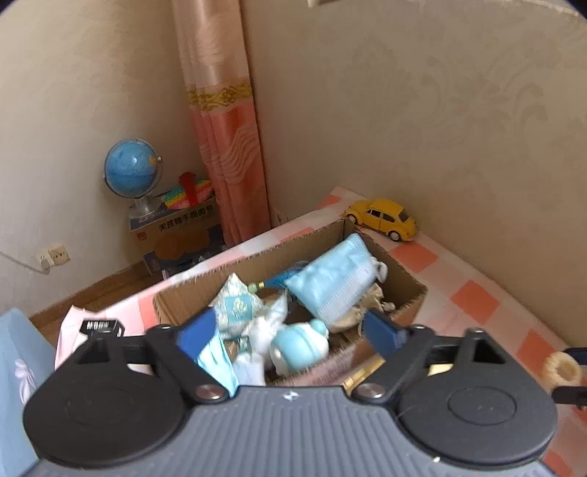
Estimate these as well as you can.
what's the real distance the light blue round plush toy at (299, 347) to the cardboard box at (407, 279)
Close to 12.4 cm.
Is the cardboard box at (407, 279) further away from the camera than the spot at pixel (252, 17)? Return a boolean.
False
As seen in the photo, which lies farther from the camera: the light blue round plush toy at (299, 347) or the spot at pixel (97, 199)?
The more distant is the spot at pixel (97, 199).
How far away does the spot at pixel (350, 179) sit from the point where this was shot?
50.5 cm from the camera.
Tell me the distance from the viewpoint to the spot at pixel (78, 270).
Its depth is about 96.2 cm.
